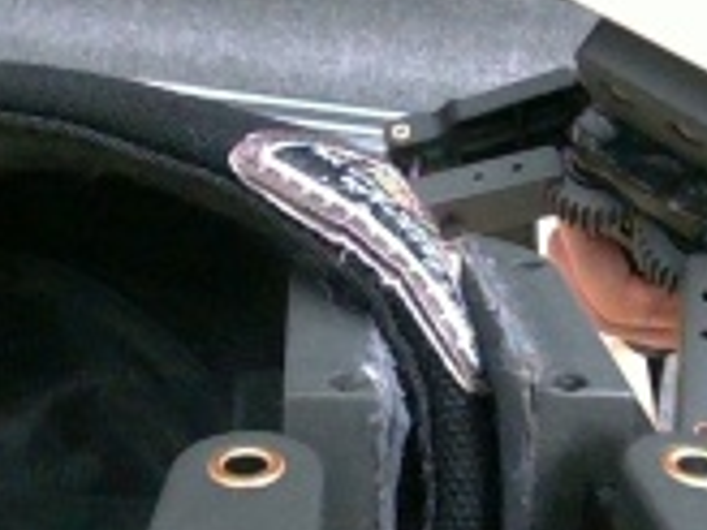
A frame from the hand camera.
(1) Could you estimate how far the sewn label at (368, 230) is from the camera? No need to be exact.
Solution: Around 9 centimeters.
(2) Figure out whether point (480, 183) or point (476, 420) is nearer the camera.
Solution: Pretty sure it's point (476, 420).
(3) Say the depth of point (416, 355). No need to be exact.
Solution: I'd say 9 centimeters.
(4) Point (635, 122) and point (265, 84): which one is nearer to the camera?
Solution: Point (635, 122) is nearer the lens.
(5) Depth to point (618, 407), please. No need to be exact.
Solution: Roughly 8 centimeters from the viewpoint.
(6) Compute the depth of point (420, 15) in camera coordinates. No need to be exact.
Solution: 151 centimeters.
